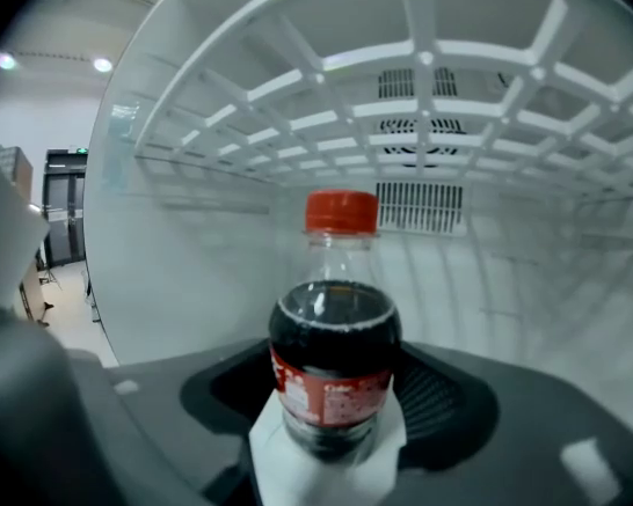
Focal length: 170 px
Between the surface at x=234, y=300 and the surface at x=197, y=158, the one more in the foreground is the surface at x=197, y=158.
The photo places the bottle at x=332, y=352 at a depth of 5.5 cm.
Of the surface at x=419, y=363 and the surface at x=453, y=327, the more remote from the camera is the surface at x=453, y=327.
From where the picture was taken, the surface at x=348, y=309 is about 5.9 cm away.
In camera coordinates, the surface at x=366, y=214 has a depth of 6.0 cm.
The distance from the camera to the surface at x=240, y=200 is 18.5 cm.
